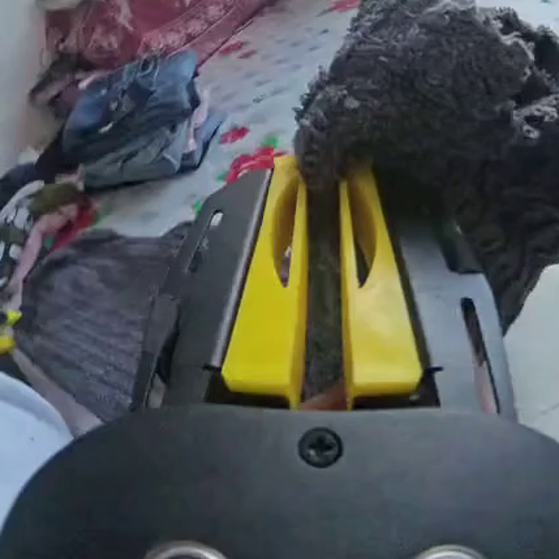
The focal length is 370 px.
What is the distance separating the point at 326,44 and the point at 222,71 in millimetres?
426

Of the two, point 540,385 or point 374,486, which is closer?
point 374,486

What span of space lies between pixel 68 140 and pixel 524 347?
0.965 m

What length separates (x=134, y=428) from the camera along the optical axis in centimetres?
5.7

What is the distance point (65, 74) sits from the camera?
3.979 ft

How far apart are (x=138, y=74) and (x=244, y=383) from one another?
2.876 ft

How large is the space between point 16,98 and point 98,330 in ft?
4.396

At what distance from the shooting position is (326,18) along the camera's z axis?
1148 mm

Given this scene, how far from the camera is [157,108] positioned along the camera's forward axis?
28.23 inches

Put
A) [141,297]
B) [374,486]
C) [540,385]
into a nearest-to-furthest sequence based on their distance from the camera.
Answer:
[374,486] < [540,385] < [141,297]

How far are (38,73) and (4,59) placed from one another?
175 millimetres

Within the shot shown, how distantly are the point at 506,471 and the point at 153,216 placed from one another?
81.7cm

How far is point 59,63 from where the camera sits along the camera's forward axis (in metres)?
1.231

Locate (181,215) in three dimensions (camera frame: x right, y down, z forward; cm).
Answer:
(-20.4, -12.6, 75.1)

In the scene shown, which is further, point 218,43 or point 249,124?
point 218,43

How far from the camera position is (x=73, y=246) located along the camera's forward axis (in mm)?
739

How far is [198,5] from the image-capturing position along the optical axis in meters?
1.313

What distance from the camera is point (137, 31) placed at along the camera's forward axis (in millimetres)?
1141

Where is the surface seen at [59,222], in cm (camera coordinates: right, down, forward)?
(-58.2, -11.7, 88.1)

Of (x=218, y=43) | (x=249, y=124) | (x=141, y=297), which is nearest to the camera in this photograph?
(x=141, y=297)

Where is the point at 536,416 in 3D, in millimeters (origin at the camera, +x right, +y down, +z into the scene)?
(244, 153, 311)

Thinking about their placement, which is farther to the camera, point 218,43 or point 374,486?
point 218,43

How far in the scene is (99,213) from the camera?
2.921 ft
